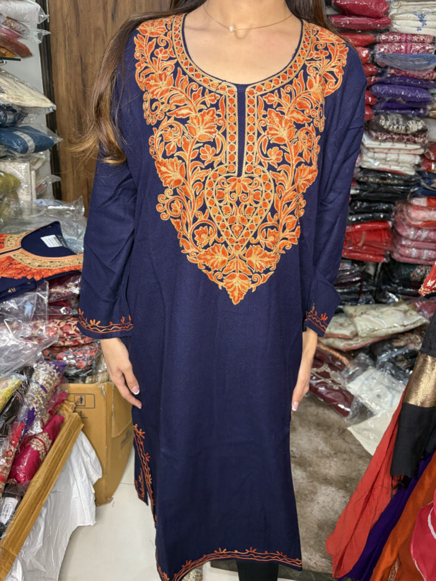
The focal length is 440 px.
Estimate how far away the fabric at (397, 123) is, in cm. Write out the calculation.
Opposite edges: (370, 121), (426, 127)
Physical size ≈ 26.4 cm
Size in pixels = √((426 - 370)² + (127 - 121)²) = 56 px
Distance from the camera = focal length · physical size / size in pixels = 440 · 26.4 / 56 = 207.4 cm
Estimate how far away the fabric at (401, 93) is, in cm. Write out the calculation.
Opposite edges: (370, 91), (432, 97)
Physical size ≈ 28.1 cm
Size in pixels = √((432 - 370)² + (97 - 91)²) = 62 px
Distance from the camera = focal length · physical size / size in pixels = 440 · 28.1 / 62 = 199.4 cm
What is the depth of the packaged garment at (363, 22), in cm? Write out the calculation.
Opposite edges: (329, 20), (391, 22)
Physical size ≈ 26.9 cm
Size in pixels = √((391 - 329)² + (22 - 20)²) = 62 px
Distance from the camera = focal length · physical size / size in pixels = 440 · 26.9 / 62 = 190.9 cm
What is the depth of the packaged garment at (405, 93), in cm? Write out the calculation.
Opposite edges: (370, 91), (432, 96)
Physical size ≈ 28.1 cm
Size in pixels = √((432 - 370)² + (96 - 91)²) = 62 px
Distance from the camera = focal length · physical size / size in pixels = 440 · 28.1 / 62 = 199.4 cm
